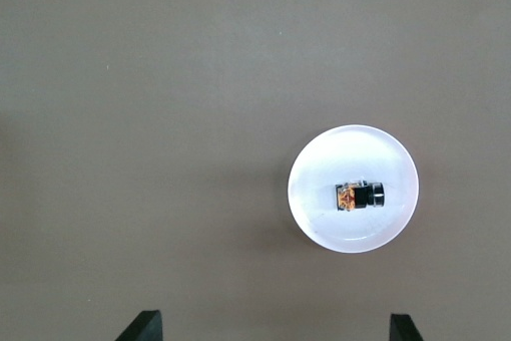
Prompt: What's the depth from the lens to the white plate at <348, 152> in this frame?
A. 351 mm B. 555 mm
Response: B.

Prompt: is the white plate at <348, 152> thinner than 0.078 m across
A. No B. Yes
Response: A.

